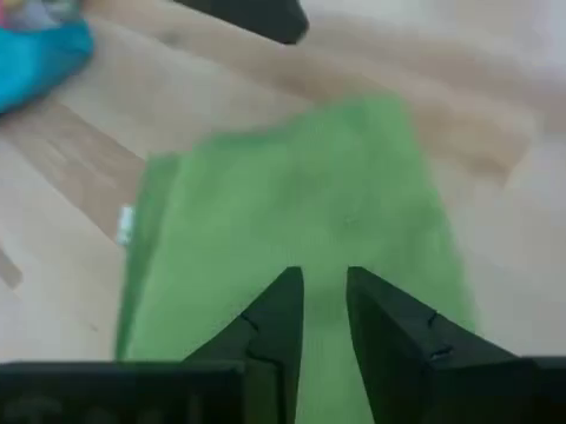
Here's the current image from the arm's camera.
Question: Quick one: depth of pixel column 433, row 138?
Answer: 0.197 meters

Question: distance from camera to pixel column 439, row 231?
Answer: 0.168 meters

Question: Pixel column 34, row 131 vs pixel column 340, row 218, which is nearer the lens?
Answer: pixel column 340, row 218

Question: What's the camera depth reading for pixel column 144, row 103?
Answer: 0.266 meters

